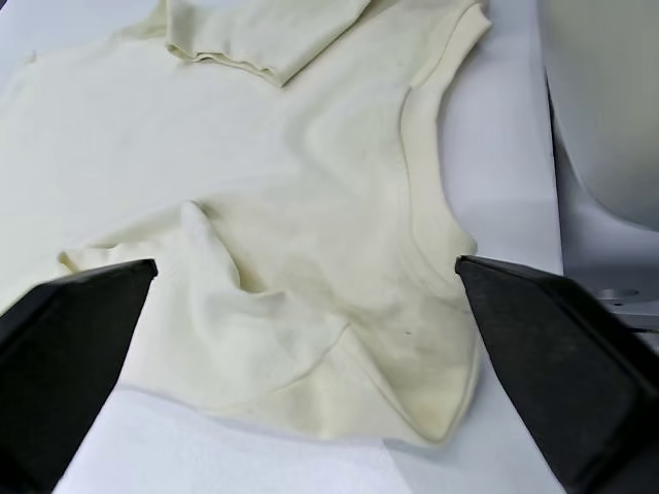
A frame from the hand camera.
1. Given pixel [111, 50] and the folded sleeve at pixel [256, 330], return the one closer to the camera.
folded sleeve at pixel [256, 330]
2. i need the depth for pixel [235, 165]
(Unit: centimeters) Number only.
21.0
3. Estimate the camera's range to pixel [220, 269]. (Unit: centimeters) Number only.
17.0
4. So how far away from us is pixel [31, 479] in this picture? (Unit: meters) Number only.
0.055
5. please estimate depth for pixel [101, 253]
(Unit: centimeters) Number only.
21.6
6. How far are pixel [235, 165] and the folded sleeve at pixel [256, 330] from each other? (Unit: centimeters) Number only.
11.8
